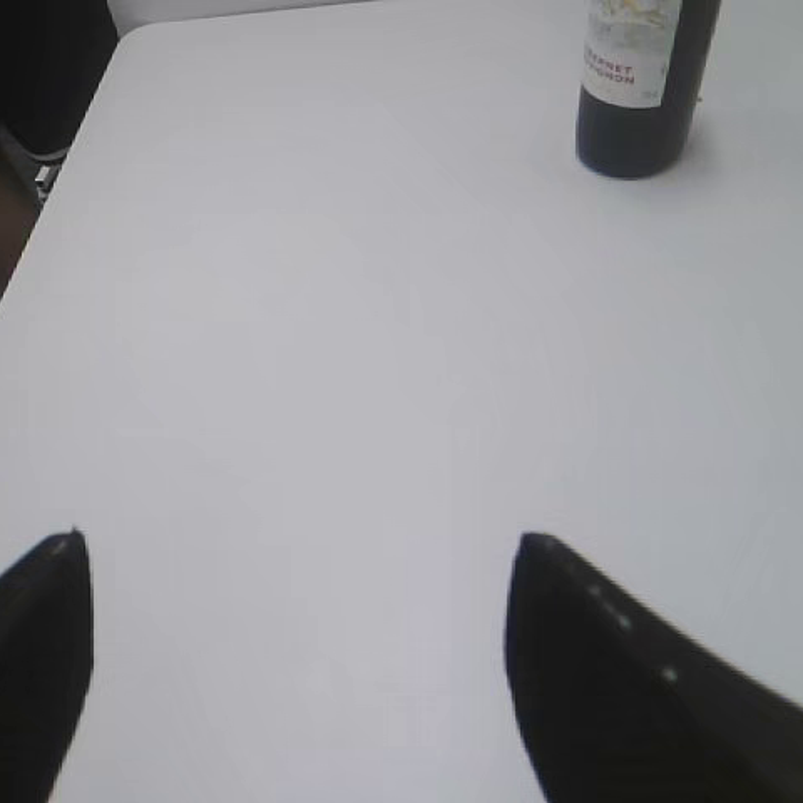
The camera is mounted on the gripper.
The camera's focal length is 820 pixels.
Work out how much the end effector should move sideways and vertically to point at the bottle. 153 millimeters to the right and 82 millimeters up.
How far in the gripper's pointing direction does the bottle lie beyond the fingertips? 283 millimeters.
